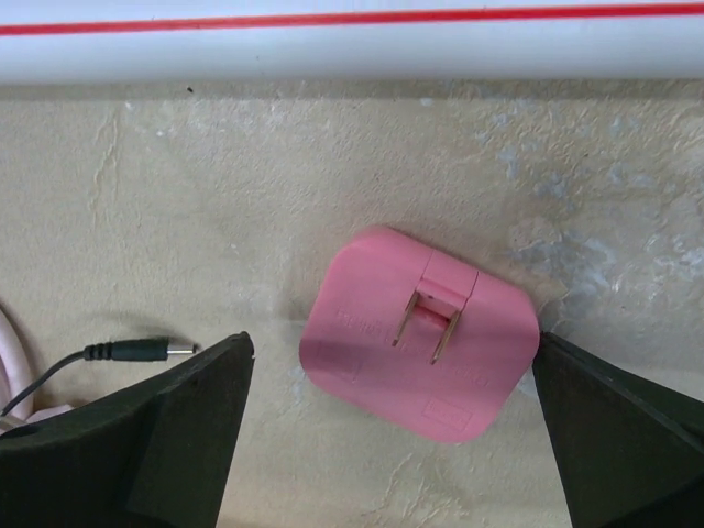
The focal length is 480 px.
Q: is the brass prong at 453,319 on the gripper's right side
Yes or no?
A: Yes.
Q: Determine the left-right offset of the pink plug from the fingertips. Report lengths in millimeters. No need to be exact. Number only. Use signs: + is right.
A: +8
